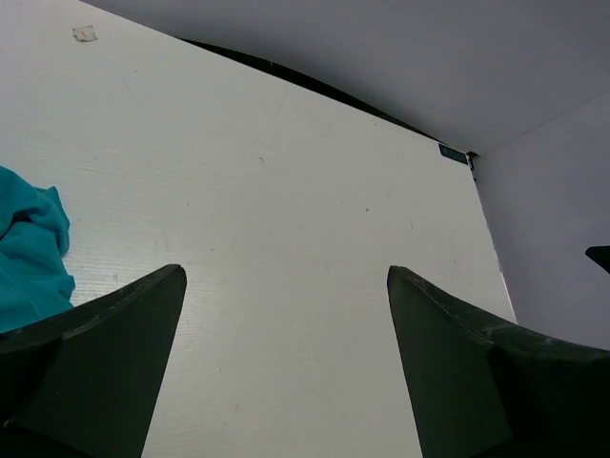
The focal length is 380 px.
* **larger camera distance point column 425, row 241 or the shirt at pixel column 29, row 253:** Point column 425, row 241.
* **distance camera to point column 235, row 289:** 454 mm.
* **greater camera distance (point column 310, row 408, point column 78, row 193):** Point column 310, row 408.
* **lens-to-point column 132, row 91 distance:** 470 mm.
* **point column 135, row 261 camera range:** 400 mm.
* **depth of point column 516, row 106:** 788 mm.
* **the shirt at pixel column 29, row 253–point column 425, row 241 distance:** 608 mm.
